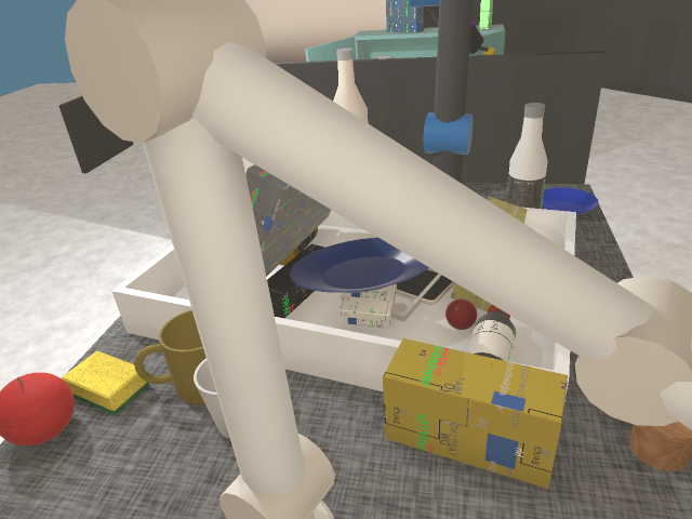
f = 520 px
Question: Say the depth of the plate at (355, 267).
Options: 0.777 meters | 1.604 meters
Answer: 0.777 meters

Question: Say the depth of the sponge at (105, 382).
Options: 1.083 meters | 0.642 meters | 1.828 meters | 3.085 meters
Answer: 0.642 meters

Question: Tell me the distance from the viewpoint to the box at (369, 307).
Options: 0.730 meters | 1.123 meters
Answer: 0.730 meters

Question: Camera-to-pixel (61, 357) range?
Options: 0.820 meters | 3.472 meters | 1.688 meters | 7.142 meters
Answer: 1.688 meters

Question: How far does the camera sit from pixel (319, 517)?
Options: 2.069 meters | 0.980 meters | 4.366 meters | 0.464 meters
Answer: 0.464 meters

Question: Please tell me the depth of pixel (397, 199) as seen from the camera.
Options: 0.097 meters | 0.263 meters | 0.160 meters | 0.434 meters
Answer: 0.263 meters

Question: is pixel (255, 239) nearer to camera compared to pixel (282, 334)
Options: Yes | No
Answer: Yes

